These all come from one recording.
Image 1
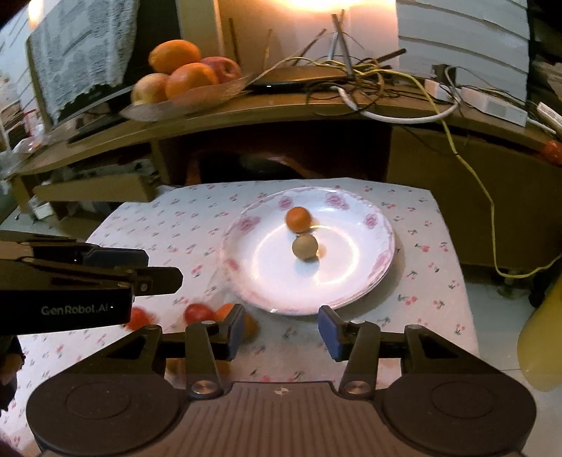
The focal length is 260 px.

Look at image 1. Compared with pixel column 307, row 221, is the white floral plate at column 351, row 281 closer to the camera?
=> Yes
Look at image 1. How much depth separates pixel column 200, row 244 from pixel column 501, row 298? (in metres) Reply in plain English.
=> 0.149 m.
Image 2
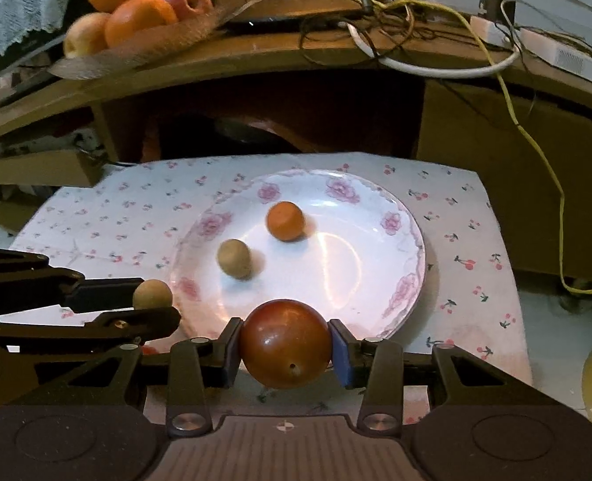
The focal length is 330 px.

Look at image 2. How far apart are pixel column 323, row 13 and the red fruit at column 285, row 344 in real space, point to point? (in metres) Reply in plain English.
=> About 0.389 m.
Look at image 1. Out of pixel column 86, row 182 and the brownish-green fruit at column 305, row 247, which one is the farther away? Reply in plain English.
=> The more distant is pixel column 86, row 182.
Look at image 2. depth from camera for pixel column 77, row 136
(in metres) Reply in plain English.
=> Estimated at 0.390 m.
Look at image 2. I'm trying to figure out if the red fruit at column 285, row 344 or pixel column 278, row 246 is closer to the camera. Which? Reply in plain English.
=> The red fruit at column 285, row 344.
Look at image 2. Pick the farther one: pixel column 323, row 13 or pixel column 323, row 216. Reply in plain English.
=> Pixel column 323, row 13 is farther.
